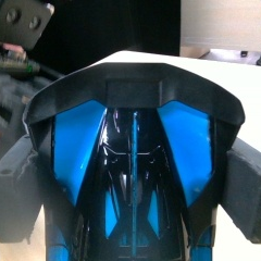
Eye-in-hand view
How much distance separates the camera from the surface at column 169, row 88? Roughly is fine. 7 centimetres
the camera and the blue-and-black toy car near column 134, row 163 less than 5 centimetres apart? no
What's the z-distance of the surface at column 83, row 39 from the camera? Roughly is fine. 120 centimetres
